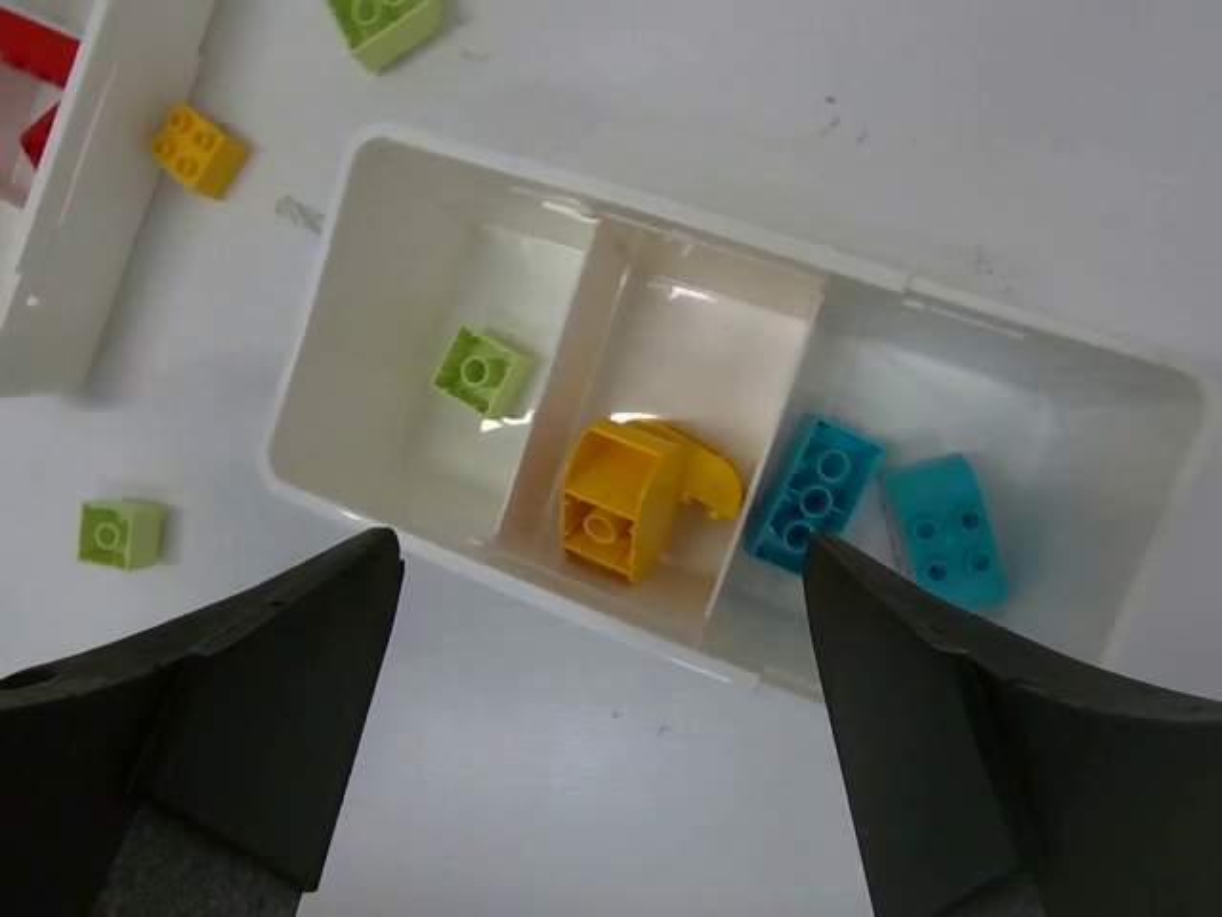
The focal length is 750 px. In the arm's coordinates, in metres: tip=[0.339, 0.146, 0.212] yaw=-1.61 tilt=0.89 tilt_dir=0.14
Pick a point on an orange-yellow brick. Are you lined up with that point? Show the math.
Orange-yellow brick: pixel (193, 148)
Where the gripper would land, going straight down: (701, 502)
Gap right in the picture ≈ -0.250 m
Gap up in the picture ≈ 0.167 m
Picture right, in the arm's axes = (cos(yaw), sin(yaw)) = (cos(-1.61), sin(-1.61)) = (-0.039, -0.999)
Picture up, in the arm's axes = (-sin(yaw), cos(yaw)) = (0.999, -0.039)
Move = gap right × picture right + gap up × picture up = -0.250 × (-0.039, -0.999) + 0.167 × (0.999, -0.039) = (0.177, 0.243) m
Target = tip + move = (0.339, 0.146) + (0.177, 0.243) = (0.516, 0.389) m
Distance to move = √(0.177² + 0.243²) = 0.301 m
Lined up (within 0.02 m)? 0.301 ≥ 0.02, so no
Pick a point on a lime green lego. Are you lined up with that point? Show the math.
Lime green lego: pixel (121, 533)
Where the gripper would land, going straight down: (701, 502)
Gap right in the picture ≈ -0.297 m
Gap up in the picture ≈ -0.023 m
Picture right, in the arm's axes = (cos(yaw), sin(yaw)) = (cos(-1.61), sin(-1.61)) = (-0.039, -0.999)
Picture up, in the arm's axes = (-sin(yaw), cos(yaw)) = (0.999, -0.039)
Move = gap right × picture right + gap up × picture up = -0.297 × (-0.039, -0.999) + (-0.023) × (0.999, -0.039) = (-0.011, 0.298) m
Target = tip + move = (0.339, 0.146) + (-0.011, 0.298) = (0.328, 0.444) m
Distance to move = √((-0.011)² + 0.298²) = 0.298 m
Lined up (within 0.02 m)? 0.298 ≥ 0.02, so no
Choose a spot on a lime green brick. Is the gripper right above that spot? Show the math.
Lime green brick: pixel (482, 373)
Where the gripper would land, going straight down: (701, 502)
Gap right in the picture ≈ -0.102 m
Gap up in the picture ≈ 0.055 m
Picture right, in the arm's axes = (cos(yaw), sin(yaw)) = (cos(-1.61), sin(-1.61)) = (-0.039, -0.999)
Picture up, in the arm's axes = (-sin(yaw), cos(yaw)) = (0.999, -0.039)
Move = gap right × picture right + gap up × picture up = -0.102 × (-0.039, -0.999) + 0.055 × (0.999, -0.039) = (0.059, 0.100) m
Target = tip + move = (0.339, 0.146) + (0.059, 0.100) = (0.398, 0.246) m
Distance to move = √(0.059² + 0.100²) = 0.116 m
Lined up (within 0.02 m)? 0.116 ≥ 0.02, so no
